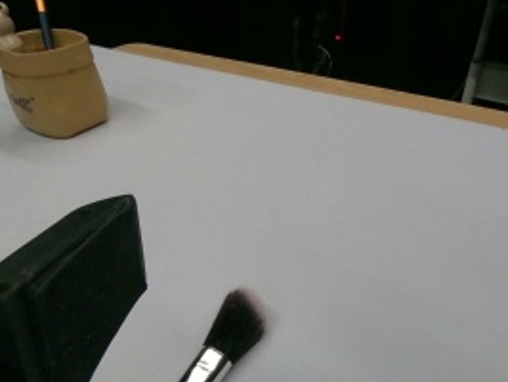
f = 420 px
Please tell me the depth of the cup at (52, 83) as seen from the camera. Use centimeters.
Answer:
34.1 centimeters.
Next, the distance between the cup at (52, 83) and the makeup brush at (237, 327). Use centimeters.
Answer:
28.2 centimeters.
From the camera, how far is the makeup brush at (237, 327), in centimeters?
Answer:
18.7 centimeters.
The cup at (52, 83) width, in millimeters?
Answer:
77 millimeters.
